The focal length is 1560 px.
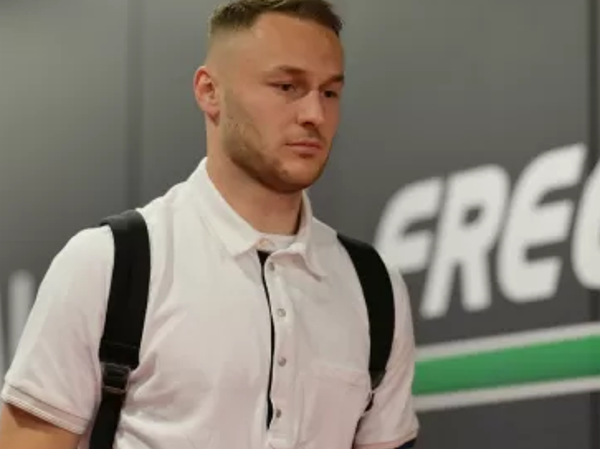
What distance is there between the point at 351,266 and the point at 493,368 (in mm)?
1191

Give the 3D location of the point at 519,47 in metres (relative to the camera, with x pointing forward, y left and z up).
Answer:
(3.60, -0.50, 0.41)

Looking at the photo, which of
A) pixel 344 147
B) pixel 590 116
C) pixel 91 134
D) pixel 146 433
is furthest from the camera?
pixel 91 134

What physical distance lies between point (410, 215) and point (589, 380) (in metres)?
0.70

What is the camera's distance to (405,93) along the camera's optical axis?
3.89m

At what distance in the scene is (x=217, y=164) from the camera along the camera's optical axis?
2413mm

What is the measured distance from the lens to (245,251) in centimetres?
232

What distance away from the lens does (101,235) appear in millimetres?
2244

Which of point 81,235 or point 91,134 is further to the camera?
point 91,134

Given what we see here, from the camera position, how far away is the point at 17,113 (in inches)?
211

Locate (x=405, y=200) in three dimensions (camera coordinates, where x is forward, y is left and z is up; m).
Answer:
(3.86, -0.26, 0.06)

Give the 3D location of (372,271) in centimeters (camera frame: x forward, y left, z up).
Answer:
(248, -12, -7)

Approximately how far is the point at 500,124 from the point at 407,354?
127 centimetres

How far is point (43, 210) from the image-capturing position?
517 cm

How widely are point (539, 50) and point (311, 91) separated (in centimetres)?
134

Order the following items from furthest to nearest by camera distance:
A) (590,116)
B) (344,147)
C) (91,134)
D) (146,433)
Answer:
(91,134)
(344,147)
(590,116)
(146,433)

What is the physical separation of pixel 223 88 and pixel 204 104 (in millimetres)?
56

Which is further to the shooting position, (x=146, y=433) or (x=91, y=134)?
(x=91, y=134)

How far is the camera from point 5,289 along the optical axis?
210 inches

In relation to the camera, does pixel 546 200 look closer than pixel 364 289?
No

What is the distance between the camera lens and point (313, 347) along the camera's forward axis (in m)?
2.29

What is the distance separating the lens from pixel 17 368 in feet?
7.16

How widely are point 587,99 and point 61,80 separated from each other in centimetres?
225
